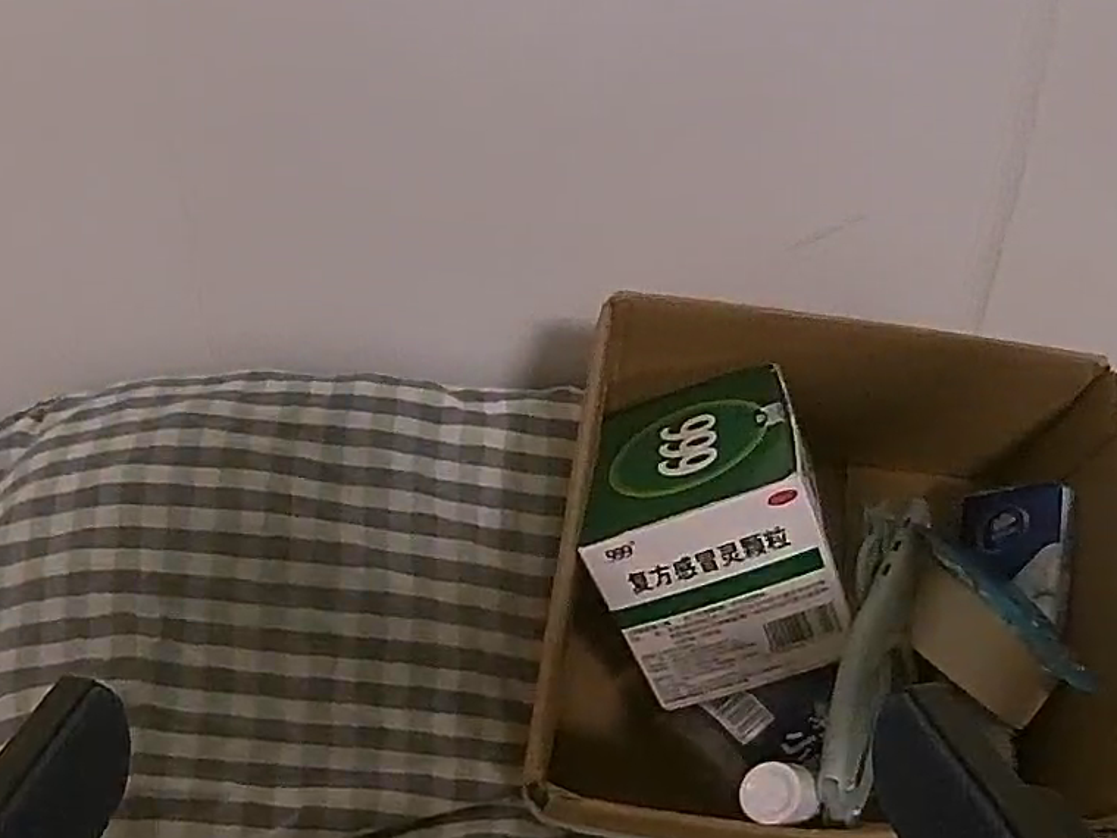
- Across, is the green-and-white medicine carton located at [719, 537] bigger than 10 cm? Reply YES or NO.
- NO
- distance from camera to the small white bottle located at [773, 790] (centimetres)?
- About 24.6 cm
